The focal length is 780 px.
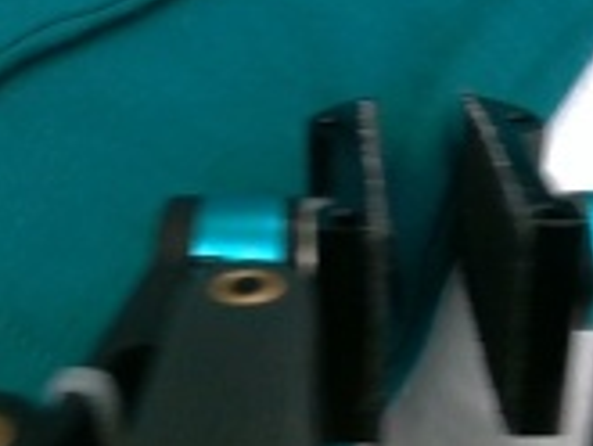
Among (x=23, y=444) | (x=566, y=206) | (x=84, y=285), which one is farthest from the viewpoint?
(x=84, y=285)

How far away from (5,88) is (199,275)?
2.87 inches

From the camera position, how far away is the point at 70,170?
123mm

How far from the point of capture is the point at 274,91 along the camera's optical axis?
0.125m

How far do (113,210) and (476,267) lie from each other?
5.5 centimetres

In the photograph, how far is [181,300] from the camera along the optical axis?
0.073 m

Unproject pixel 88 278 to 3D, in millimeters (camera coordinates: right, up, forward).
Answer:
(-29, -8, 113)

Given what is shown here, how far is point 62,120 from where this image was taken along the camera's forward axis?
127 mm

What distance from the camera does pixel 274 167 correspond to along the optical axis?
0.390 feet

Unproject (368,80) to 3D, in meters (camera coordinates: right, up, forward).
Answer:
(0.012, 0.023, 0.124)

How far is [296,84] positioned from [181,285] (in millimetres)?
55

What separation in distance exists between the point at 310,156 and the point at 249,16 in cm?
4.3

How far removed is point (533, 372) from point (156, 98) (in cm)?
7.4

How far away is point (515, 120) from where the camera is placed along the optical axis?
0.099m

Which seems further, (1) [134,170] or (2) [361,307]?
(1) [134,170]

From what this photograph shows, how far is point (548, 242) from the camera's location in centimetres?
7.9

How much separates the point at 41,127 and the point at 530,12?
0.264ft

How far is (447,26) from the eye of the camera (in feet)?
0.414

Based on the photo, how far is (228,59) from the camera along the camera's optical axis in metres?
0.129

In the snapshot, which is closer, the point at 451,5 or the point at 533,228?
the point at 533,228

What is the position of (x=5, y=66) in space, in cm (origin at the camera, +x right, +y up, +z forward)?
(-4.8, 2.6, 13.2)

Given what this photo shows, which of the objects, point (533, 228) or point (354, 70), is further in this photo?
point (354, 70)

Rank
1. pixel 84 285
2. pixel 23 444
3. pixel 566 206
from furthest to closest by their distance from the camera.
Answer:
pixel 84 285
pixel 566 206
pixel 23 444
